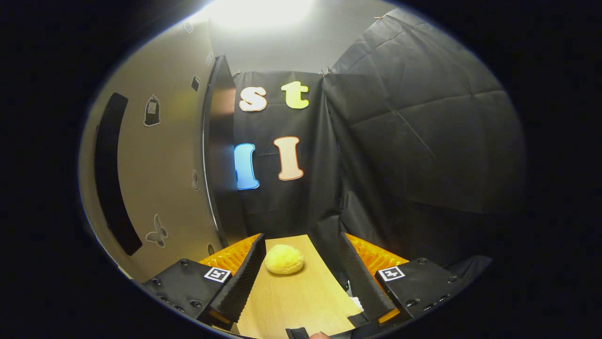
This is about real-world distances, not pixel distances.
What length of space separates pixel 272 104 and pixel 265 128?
17.3cm

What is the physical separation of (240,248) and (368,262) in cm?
10.5

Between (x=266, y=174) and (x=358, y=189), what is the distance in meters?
0.539

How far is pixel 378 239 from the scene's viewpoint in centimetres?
75.2

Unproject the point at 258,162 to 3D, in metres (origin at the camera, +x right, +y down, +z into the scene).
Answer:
(-0.236, -0.066, 0.806)

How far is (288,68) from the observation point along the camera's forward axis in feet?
2.479

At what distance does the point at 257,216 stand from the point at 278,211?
136 mm

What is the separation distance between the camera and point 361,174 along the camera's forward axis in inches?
31.34

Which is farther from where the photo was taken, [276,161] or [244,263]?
[276,161]

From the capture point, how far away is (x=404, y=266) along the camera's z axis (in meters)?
0.059

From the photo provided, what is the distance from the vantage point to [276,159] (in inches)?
33.14

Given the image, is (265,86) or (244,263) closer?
(244,263)

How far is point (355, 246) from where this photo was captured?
112 mm

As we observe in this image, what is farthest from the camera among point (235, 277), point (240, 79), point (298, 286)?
point (240, 79)

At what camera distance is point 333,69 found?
813 mm

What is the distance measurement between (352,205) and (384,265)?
811 mm

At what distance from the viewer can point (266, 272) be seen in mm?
413

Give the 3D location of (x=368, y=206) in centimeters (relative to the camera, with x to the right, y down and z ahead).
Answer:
(39.0, 22.1, 78.9)

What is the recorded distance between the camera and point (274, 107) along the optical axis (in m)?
0.786

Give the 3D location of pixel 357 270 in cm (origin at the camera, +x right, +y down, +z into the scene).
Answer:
(4.1, 8.0, 8.2)

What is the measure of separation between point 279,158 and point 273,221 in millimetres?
437

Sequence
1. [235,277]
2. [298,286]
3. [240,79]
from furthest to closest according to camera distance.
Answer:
1. [240,79]
2. [298,286]
3. [235,277]

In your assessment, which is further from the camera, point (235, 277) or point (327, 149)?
point (327, 149)
